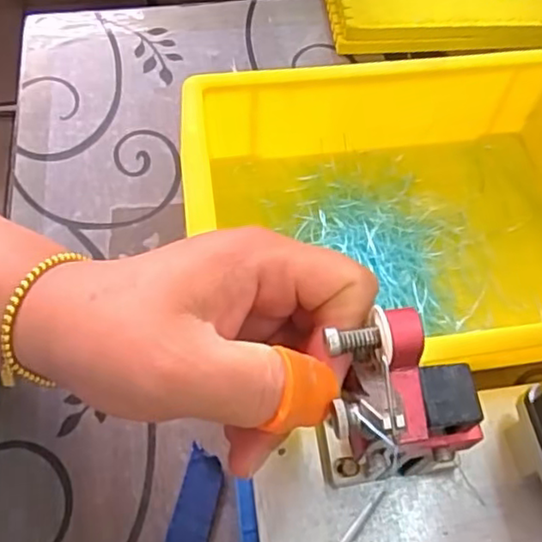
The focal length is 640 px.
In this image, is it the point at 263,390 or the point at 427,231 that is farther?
the point at 427,231

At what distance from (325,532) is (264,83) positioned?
0.752 ft

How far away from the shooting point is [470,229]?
1.294ft

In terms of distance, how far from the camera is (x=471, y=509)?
1.021 ft

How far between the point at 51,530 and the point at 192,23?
1.166 feet

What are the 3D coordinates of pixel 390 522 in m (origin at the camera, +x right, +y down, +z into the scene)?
(0.054, 0.109, 0.308)

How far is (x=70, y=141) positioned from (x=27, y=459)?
20.0 centimetres

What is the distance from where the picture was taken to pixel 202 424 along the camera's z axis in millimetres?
344

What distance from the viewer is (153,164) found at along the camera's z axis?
0.41 meters

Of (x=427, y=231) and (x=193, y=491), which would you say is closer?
(x=193, y=491)

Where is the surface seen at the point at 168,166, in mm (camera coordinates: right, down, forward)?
(-67, -70, 409)

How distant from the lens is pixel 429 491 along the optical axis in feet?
1.03

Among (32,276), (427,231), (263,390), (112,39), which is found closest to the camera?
(263,390)

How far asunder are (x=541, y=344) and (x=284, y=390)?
0.503 feet

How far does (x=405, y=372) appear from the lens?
0.723 ft

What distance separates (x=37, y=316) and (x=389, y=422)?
12.4cm

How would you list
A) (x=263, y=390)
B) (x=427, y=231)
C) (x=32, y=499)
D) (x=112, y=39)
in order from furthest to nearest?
(x=112, y=39) > (x=427, y=231) > (x=32, y=499) > (x=263, y=390)

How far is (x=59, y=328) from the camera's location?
22.2 centimetres

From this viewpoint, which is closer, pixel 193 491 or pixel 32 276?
pixel 32 276

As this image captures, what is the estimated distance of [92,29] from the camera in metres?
0.47

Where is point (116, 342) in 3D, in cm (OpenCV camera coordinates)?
(-4.9, 2.1, 20.7)

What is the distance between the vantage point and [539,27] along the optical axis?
0.46 metres

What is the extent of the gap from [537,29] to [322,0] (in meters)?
0.17
